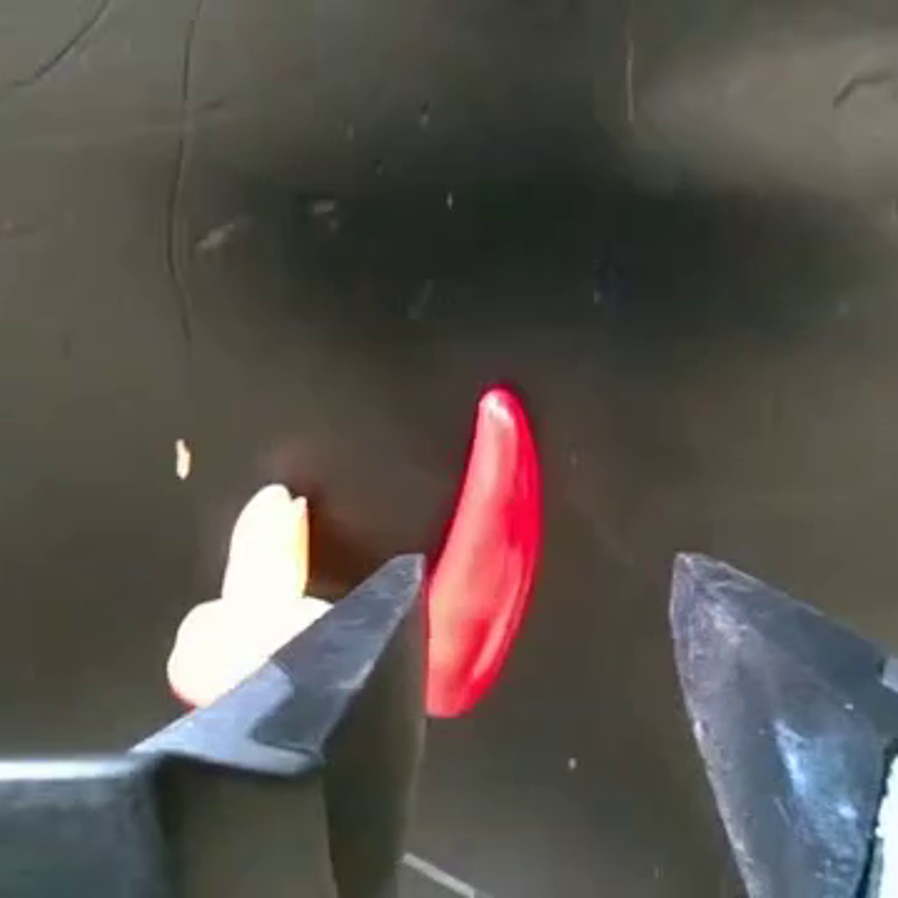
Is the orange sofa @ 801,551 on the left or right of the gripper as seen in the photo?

This photo doesn't show any orange sofa.

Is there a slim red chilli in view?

yes

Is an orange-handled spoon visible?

no

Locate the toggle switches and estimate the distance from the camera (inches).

I can't find the toggle switches in this picture.

